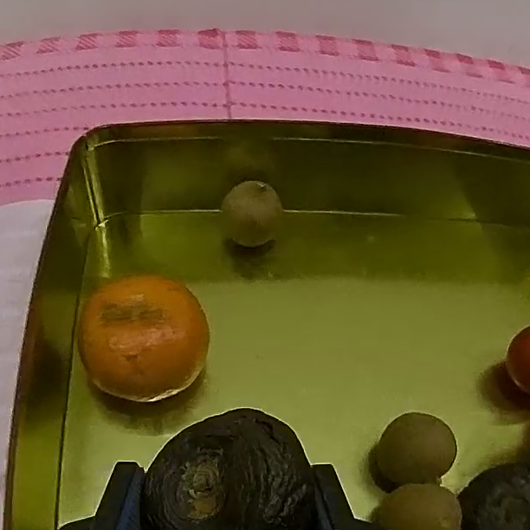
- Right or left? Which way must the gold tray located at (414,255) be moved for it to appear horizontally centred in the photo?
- Left.
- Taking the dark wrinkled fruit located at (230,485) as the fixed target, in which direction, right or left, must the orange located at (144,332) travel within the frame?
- Right.
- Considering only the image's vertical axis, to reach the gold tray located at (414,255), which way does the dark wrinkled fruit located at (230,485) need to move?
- Up.
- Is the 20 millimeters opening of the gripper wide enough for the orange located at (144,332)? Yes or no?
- No.
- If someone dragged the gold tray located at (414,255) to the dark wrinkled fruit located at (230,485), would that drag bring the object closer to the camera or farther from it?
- Closer.
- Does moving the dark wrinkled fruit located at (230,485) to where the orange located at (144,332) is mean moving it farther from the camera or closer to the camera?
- Farther.
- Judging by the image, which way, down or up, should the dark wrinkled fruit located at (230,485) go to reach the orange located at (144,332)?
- Up.
